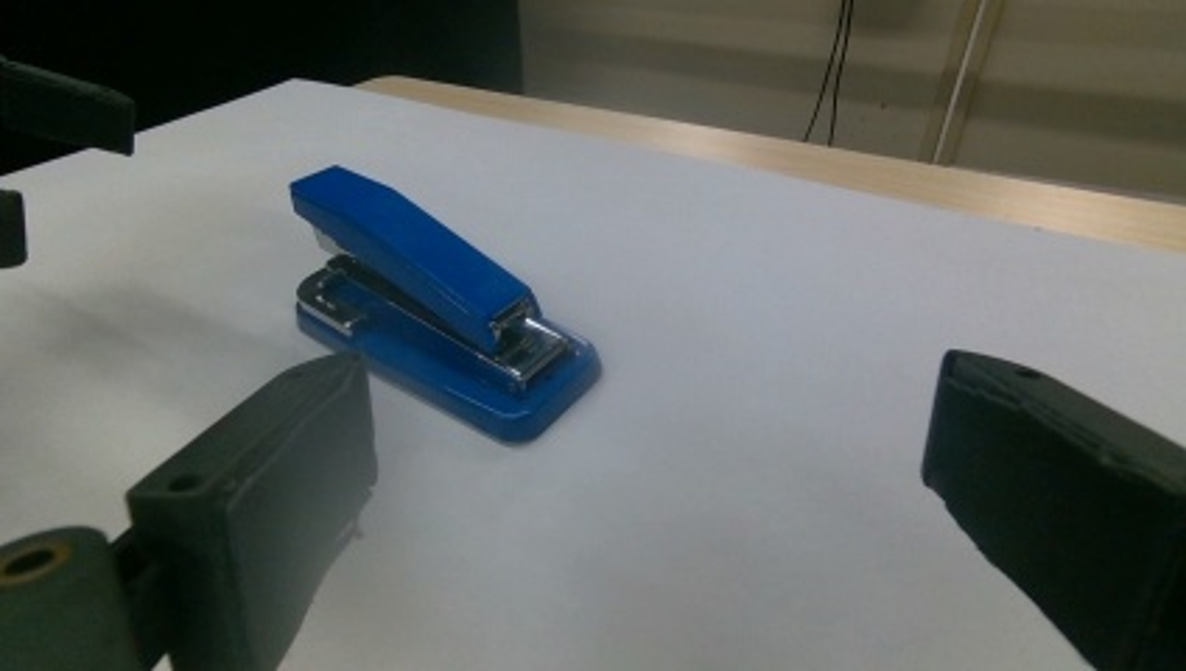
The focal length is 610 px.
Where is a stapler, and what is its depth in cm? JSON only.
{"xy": [409, 300], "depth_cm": 22.4}
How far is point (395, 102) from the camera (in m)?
0.487
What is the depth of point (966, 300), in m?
0.240
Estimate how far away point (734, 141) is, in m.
0.440
